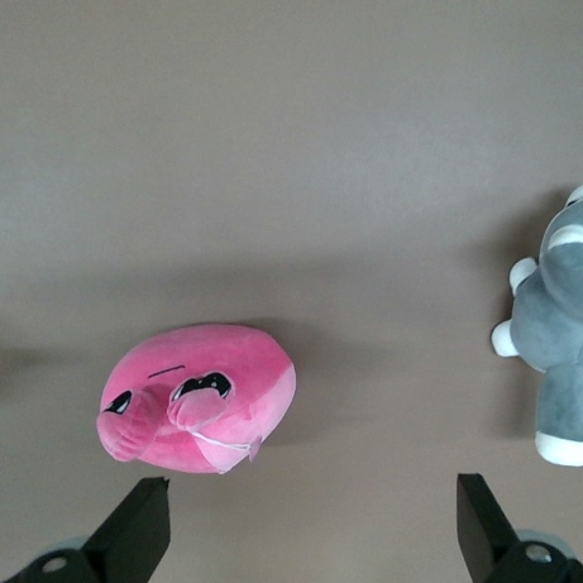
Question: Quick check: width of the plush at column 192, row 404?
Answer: about 165 mm

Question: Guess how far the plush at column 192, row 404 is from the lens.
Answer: about 369 mm

